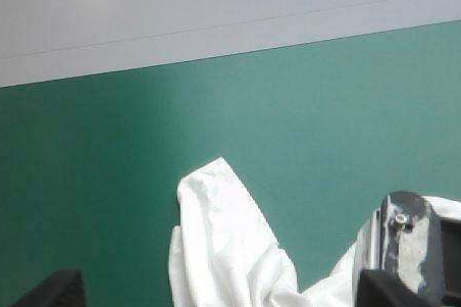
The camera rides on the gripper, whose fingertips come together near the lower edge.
In the left-right direction, the T-shirt located at <233, 289> is displaced from the claw by 0.013m to the right.
The approach-axis offset between the TCP and the T-shirt located at <233, 289> is 0.253m.
